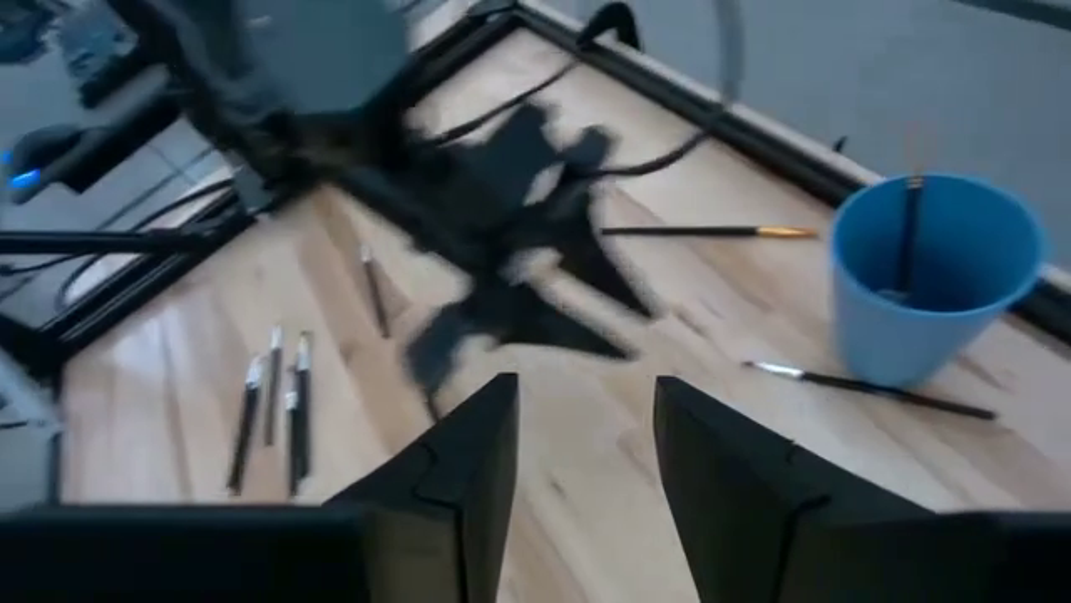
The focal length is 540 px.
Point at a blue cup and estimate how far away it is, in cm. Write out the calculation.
Location: (901, 335)
Opposite edges: (854, 194), (977, 333)
Size in pixels = √((977 - 854)² + (333 - 194)²) = 186 px
Real size ≈ 8.9 cm
Depth = focal length · real size / size in pixels = 540 · 8.9 / 186 = 25.8 cm
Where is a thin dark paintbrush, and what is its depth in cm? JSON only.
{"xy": [834, 382], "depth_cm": 35.6}
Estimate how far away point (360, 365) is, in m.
0.506
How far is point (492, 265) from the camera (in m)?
0.282
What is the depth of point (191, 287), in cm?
66.5
